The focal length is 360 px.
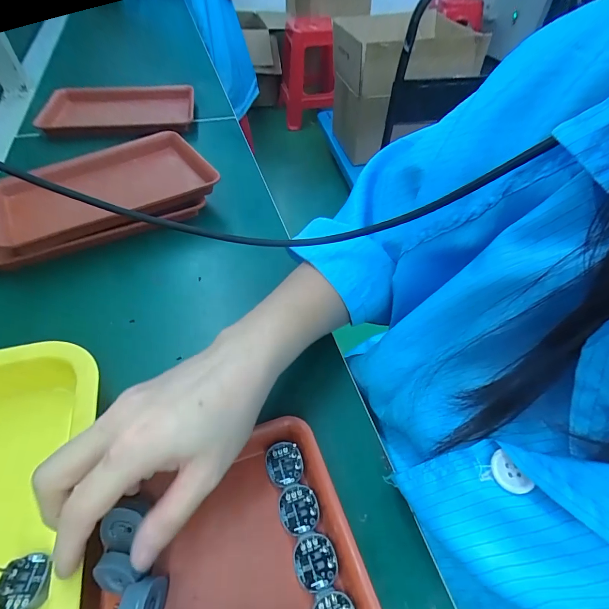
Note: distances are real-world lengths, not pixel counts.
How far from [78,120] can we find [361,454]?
0.780 metres

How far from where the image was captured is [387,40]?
48.81 inches

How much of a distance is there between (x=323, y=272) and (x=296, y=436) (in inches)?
4.84

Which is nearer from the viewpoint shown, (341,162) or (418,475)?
(418,475)

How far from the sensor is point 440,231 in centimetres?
24.1

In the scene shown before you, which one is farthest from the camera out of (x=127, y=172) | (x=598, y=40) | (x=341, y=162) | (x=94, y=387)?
(x=341, y=162)

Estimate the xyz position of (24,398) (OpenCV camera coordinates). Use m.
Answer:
(-0.201, 0.068, 0.257)

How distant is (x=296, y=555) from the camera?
0.216 meters

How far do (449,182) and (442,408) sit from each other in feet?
0.473

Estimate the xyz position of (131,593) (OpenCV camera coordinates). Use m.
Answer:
(-0.092, 0.155, 0.191)

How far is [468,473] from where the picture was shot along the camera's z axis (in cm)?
18.5

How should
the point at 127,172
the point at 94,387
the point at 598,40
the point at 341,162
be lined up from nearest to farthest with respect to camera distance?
the point at 598,40 < the point at 94,387 < the point at 127,172 < the point at 341,162

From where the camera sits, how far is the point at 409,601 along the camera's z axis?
210mm

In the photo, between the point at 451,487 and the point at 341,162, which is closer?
the point at 451,487

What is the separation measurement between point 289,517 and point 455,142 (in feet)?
0.868

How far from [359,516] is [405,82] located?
48.47 inches

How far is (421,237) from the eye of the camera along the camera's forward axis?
0.250 metres

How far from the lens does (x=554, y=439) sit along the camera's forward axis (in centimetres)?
16.5

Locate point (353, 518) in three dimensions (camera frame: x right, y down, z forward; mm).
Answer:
(32, 142, 238)

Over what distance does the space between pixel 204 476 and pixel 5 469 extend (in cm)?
15.5

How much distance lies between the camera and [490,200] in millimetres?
218

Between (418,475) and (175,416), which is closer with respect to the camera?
(175,416)

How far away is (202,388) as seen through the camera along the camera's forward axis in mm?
196
